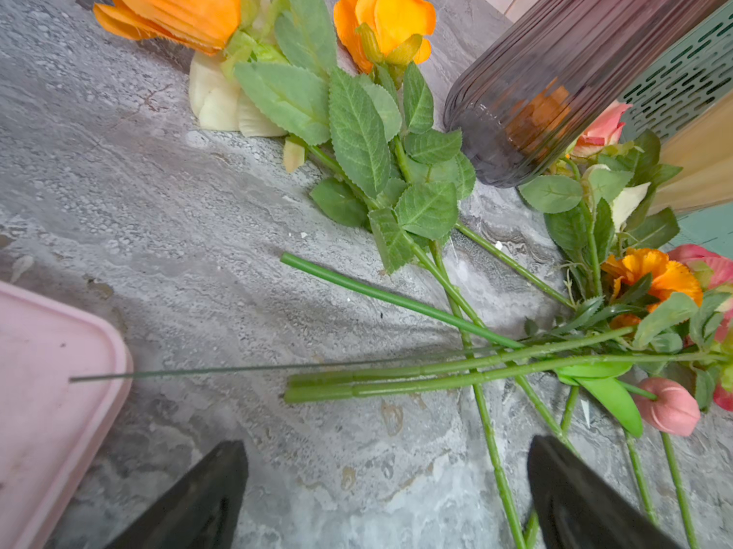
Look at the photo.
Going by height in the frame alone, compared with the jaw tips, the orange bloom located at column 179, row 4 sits higher.
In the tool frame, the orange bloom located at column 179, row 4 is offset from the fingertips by 76 mm left, 114 mm up and 86 mm forward.
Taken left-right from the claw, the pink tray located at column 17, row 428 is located 96 mm left.
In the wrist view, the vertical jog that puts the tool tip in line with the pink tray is 14 mm up.
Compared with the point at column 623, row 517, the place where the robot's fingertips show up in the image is higher.
